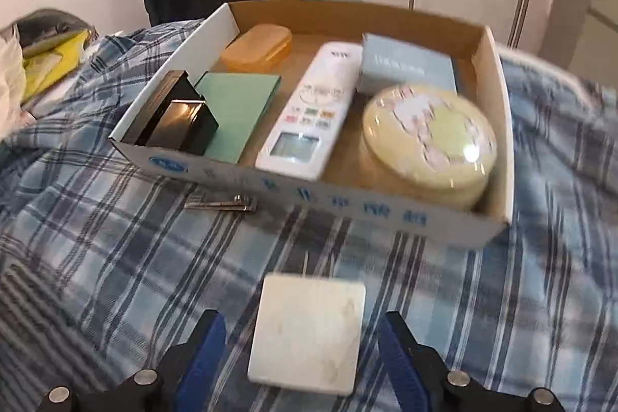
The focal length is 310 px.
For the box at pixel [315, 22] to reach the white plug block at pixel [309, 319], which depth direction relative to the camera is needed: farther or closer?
closer

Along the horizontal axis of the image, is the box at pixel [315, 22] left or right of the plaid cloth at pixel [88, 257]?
right

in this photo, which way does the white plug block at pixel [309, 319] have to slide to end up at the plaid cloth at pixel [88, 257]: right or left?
left

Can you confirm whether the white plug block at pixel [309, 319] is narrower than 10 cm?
yes

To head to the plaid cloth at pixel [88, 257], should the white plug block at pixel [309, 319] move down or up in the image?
up

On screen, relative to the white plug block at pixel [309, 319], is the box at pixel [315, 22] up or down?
up

